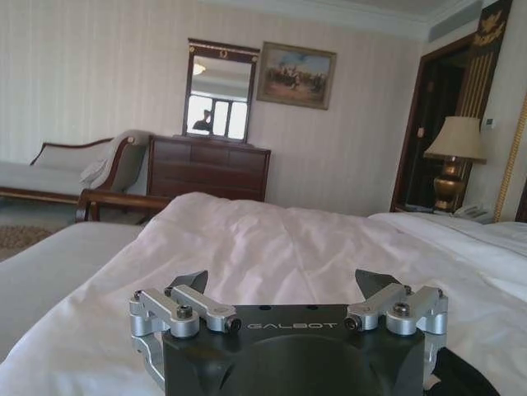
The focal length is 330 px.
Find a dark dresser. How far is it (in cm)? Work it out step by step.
Position in the image: (224, 169)
Edge pixels: (149, 165), (267, 171)
Size in pixels = sqrt((267 - 149)^2 + (171 - 165)^2) = 118 px
True size: about 111.6 cm
Depth = focal length * true size / size in pixels = 330 * 111.6 / 118 = 312.1 cm
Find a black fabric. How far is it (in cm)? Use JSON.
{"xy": [462, 379], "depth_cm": 47.9}
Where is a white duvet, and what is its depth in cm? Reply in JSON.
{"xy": [264, 253], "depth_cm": 92.9}
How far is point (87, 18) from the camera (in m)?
3.195
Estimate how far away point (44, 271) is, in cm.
102.0
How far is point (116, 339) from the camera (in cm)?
45.7
